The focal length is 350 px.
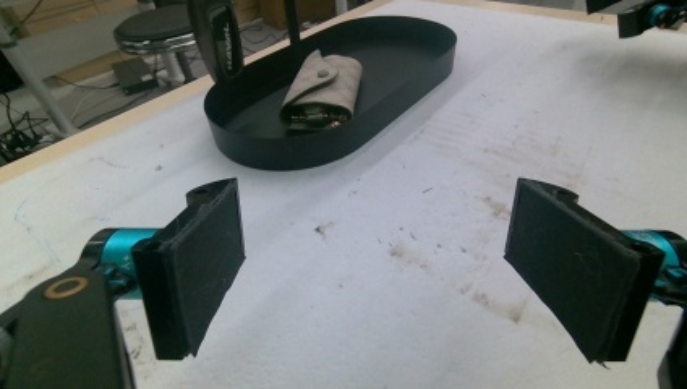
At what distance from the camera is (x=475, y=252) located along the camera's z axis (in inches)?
8.05

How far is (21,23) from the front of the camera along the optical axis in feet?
4.18

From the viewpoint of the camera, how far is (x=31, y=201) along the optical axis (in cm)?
26.6

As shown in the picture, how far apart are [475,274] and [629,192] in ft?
0.44

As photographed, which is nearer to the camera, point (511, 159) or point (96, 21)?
point (511, 159)

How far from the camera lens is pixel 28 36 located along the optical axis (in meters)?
1.30

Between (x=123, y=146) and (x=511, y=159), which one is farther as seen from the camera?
(x=123, y=146)

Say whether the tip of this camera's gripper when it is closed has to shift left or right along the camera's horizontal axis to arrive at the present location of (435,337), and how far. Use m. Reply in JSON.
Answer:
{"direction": "right", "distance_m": 0.034}

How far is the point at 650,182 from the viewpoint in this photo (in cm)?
24.0

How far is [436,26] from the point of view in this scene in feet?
1.33

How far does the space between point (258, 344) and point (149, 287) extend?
0.385ft

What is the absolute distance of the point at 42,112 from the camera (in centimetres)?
162.0

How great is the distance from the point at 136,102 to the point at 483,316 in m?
1.98

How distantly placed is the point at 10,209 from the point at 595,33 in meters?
0.65

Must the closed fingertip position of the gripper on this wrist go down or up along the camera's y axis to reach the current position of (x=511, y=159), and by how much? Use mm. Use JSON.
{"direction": "up", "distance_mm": 34}

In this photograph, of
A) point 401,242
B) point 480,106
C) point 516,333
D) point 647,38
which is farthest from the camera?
point 647,38

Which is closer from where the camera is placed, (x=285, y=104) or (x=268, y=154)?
(x=268, y=154)

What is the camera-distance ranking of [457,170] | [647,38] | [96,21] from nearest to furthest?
[457,170] → [647,38] → [96,21]

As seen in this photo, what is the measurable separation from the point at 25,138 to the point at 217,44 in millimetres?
1747

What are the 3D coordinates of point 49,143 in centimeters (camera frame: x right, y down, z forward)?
(-124.1, -21.6, 147.0)

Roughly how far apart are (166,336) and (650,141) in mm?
351

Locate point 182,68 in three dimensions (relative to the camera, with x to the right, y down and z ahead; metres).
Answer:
(-0.526, -0.410, 1.139)

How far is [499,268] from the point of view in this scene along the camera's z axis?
0.20 meters

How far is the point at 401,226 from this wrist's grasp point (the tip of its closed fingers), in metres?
0.11

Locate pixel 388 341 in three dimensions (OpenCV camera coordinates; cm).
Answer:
(2.1, 7.1, 16.9)

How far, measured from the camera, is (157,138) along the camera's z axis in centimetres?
32.1

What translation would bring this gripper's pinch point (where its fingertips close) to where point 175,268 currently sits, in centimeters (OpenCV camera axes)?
(-4.3, 0.7, -4.4)
